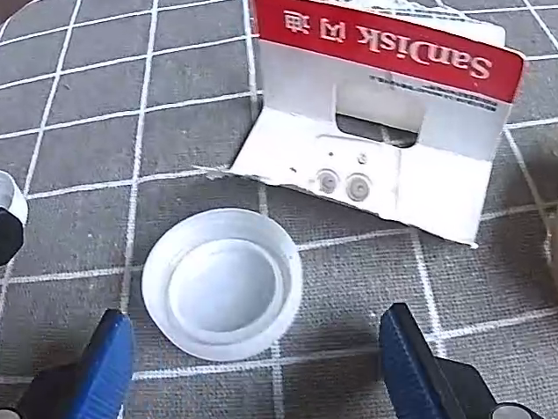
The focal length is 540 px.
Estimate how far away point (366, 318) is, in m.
0.132
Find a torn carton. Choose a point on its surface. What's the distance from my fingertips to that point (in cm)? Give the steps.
Where the fingertips would meet: pixel (258, 323), depth: about 12.9 cm
Torn carton: pixel (439, 75), depth: about 13.6 cm
Ahead = object depth - fingertip depth = 13.6 - 12.9 = 0.7 cm
Right of the fingertips: about 4.8 cm
Down from the fingertips: about -6.3 cm
Straight-line distance = sqrt(ahead^2 + right^2 + down^2) = sqrt(0.7^2 + 4.8^2 + (-6.3)^2) = 8.0 cm
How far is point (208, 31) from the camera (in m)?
0.216
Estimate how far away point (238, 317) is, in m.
0.133
